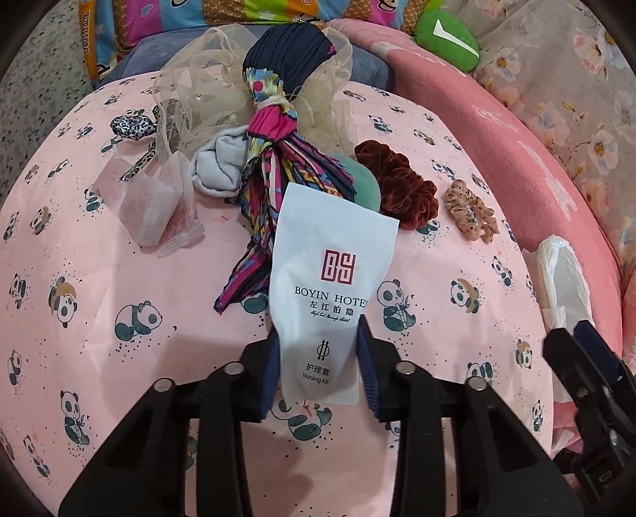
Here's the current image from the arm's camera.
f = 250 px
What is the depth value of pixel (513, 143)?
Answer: Approximately 34.5 centimetres
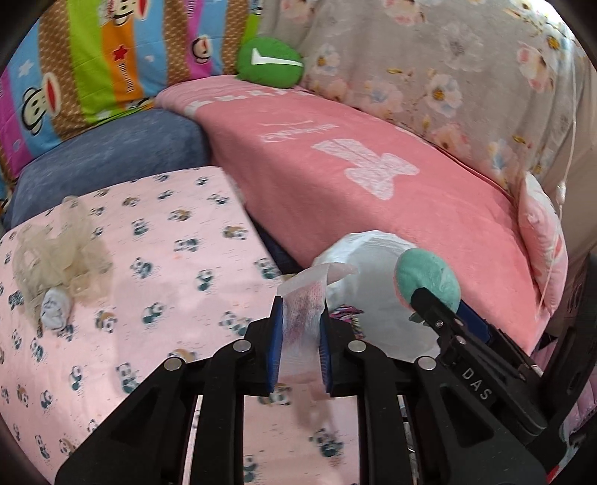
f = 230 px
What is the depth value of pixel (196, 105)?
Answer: Approximately 62.4 centimetres
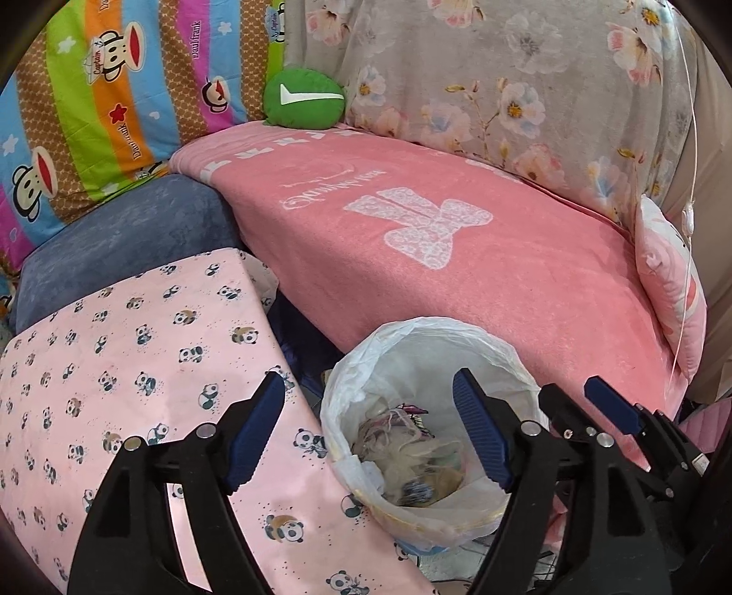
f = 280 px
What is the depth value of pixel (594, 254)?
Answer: Approximately 48.0 centimetres
